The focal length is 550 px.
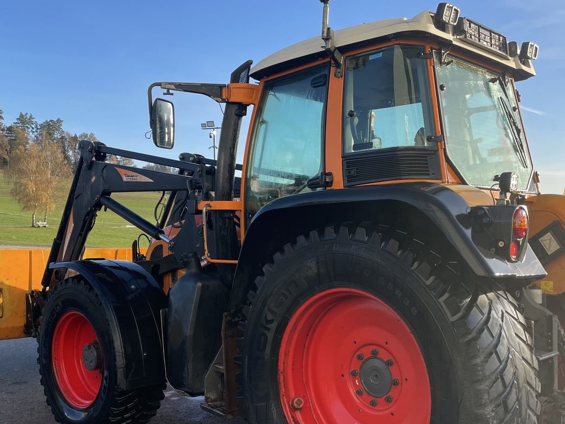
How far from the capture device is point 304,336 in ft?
9.56

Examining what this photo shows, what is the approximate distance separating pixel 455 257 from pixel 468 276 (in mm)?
106

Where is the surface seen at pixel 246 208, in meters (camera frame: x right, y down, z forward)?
(-0.23, -0.02, 3.59)

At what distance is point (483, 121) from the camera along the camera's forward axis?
3214mm

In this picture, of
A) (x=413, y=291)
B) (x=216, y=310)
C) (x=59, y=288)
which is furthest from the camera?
(x=59, y=288)

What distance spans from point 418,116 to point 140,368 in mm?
2444

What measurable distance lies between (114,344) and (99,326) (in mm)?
227

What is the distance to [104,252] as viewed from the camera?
7118 millimetres

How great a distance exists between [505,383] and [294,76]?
7.08 ft

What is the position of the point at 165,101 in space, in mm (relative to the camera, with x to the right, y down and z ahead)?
(-777, -730, 3791)

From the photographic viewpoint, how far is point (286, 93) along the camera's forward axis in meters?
3.50

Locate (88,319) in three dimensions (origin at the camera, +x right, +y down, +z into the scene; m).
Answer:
(-1.40, 0.78, 4.01)

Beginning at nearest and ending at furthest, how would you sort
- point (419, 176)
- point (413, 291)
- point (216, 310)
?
point (413, 291) → point (419, 176) → point (216, 310)

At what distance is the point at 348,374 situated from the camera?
284 centimetres

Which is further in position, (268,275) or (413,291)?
(268,275)

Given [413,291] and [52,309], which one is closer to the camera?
[413,291]

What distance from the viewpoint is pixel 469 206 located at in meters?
2.36

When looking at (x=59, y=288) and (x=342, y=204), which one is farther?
(x=59, y=288)

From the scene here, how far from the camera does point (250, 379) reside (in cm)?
293

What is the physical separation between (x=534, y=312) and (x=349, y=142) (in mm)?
1308

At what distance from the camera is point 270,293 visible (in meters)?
2.88

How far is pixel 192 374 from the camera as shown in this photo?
137 inches

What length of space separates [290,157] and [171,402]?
2.72 m
